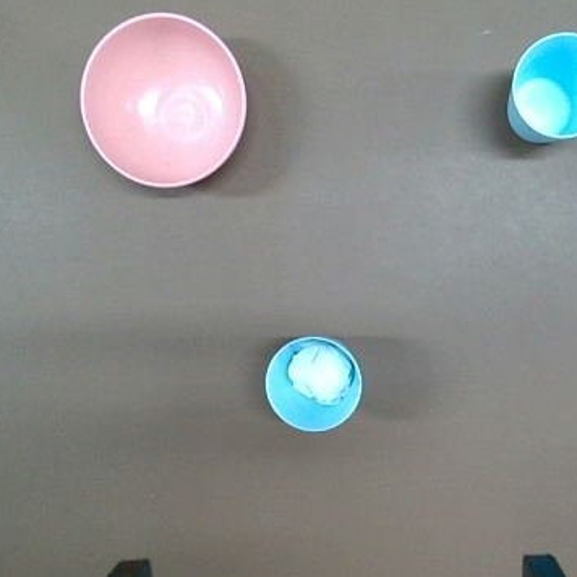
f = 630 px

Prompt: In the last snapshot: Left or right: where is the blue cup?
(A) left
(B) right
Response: (B) right

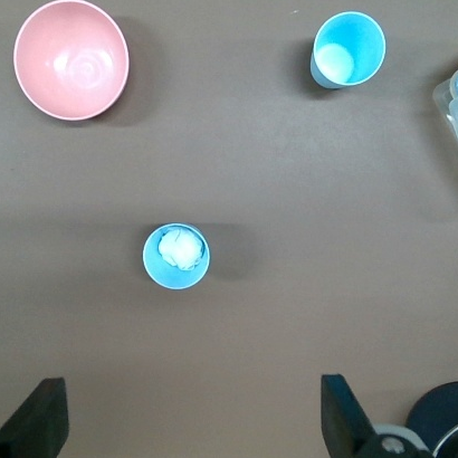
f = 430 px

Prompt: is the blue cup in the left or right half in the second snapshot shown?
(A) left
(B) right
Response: (B) right

